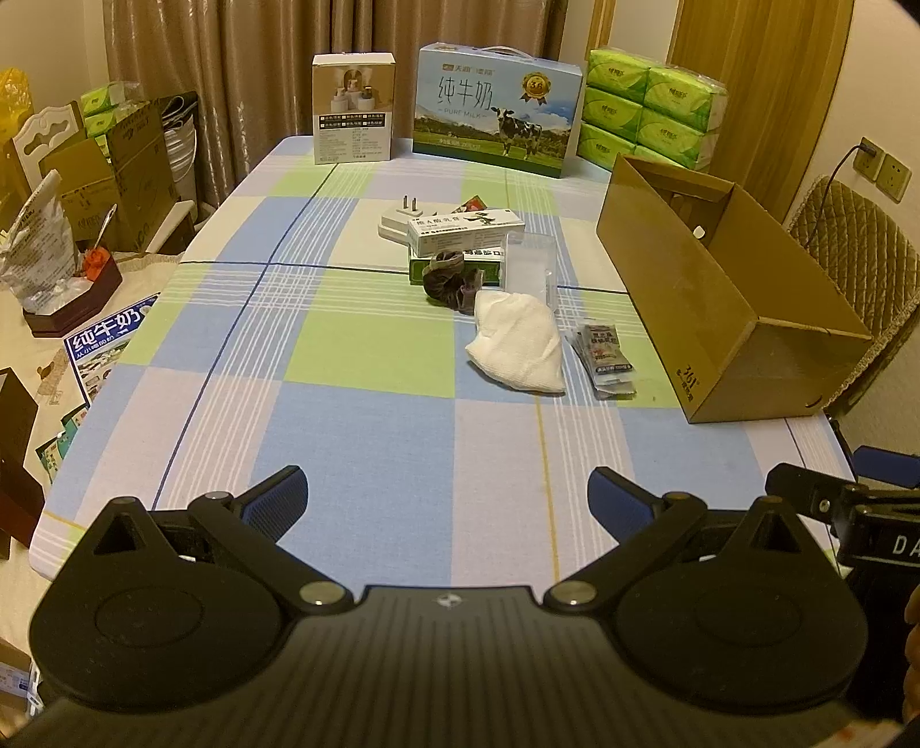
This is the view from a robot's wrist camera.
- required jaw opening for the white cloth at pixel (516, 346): 7.3 cm
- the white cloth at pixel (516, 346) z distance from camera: 35.9 cm
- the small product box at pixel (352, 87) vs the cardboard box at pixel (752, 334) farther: the small product box
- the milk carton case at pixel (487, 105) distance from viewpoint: 62.0 cm
